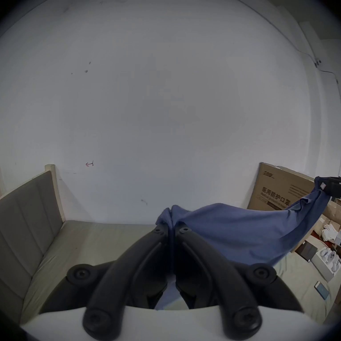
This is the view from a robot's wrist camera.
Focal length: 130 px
* **viewer distance to the surface at (245,162):** 84.8 cm
* **distance the surface at (197,193) to the surface at (99,244):** 67.5 cm
* **camera-to-surface at (197,193) distance:** 81.6 cm
* **the surface at (190,152) depth:** 72.8 cm
